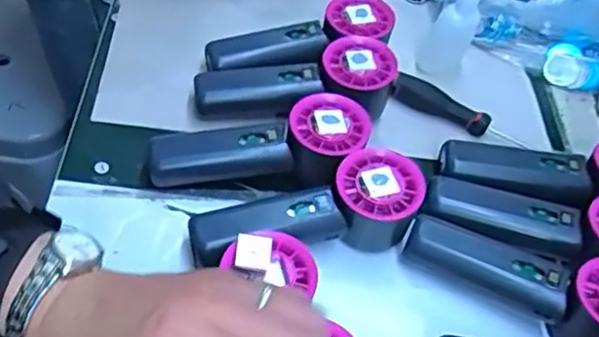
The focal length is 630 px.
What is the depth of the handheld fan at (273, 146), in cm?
45.3
